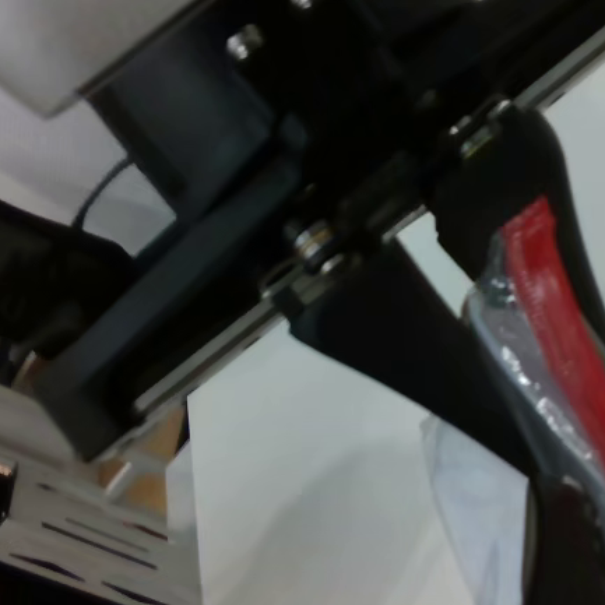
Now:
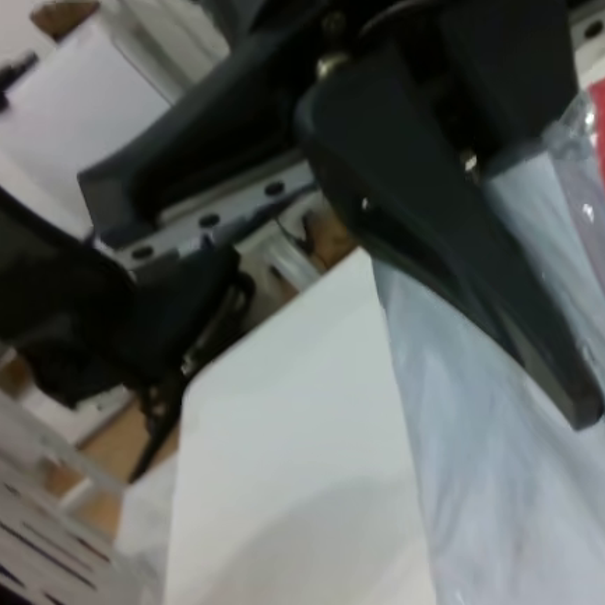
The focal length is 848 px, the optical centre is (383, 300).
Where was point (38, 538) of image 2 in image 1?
[84, 531]
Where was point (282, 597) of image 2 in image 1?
[315, 569]
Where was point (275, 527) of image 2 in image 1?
[298, 497]
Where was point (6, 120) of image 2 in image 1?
out of view
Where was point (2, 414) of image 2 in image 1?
[26, 417]
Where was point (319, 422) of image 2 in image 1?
[325, 382]
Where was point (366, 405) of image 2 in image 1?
hidden
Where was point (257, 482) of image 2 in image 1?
[273, 453]
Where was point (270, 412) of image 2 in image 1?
[275, 379]
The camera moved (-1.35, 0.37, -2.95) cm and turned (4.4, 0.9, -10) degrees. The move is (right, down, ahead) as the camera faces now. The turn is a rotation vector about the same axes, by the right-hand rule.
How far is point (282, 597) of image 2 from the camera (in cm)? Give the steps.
In image 1: (315, 569)
Lens distortion: small
Corrected for the turn = (315, 569) rotated by (-4.4, -0.9, 10) degrees = (247, 625)
Disparity in x = 247 − 282 = -35 px
Pixels from centre = 247 − 383 = -136 px
Depth = (focal length × move right − pixels from centre × move ahead) ÷ disparity = (848 × (-1.35) − (-136) × (-2.95)) ÷ (-35) = (-1144.8 − 401.2) ÷ (-35) = -1546 ÷ (-35) = 44.2 cm
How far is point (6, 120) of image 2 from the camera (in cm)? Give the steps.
In image 1: out of view, so can't triangulate
Depth by eye ≈ 186.1 cm
